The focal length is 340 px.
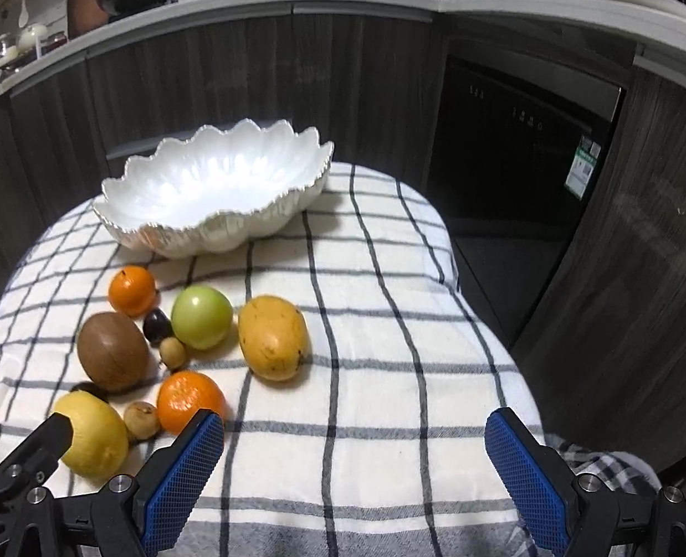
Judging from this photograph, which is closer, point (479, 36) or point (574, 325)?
point (574, 325)

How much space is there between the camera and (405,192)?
44.6cm

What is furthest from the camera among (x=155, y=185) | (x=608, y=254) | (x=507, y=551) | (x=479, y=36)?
(x=479, y=36)

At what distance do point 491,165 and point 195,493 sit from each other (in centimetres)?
72.3

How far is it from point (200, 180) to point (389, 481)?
1.459 feet

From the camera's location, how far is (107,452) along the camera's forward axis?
0.475 feet

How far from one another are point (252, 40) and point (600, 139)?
806 millimetres

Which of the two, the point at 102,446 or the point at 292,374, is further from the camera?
the point at 292,374

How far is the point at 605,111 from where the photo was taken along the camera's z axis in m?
0.302

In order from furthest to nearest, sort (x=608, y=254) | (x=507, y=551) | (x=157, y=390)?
(x=608, y=254) → (x=157, y=390) → (x=507, y=551)

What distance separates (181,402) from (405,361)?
0.158 meters

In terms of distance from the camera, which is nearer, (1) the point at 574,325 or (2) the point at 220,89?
(1) the point at 574,325

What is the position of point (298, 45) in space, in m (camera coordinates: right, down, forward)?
(-0.117, -0.609, 0.733)

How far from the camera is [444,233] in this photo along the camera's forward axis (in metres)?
0.377

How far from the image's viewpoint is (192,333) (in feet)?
0.742

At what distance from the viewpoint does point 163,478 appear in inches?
2.60

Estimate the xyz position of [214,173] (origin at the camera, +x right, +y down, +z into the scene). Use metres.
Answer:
(-0.186, -0.157, 0.459)

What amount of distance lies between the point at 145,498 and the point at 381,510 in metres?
0.150

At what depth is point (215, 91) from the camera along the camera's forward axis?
0.786m

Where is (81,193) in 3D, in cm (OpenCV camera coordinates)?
(-88.1, -31.4, 88.1)

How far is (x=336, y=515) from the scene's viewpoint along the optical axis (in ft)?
0.523

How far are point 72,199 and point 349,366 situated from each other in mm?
1192

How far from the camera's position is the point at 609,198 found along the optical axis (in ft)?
1.087
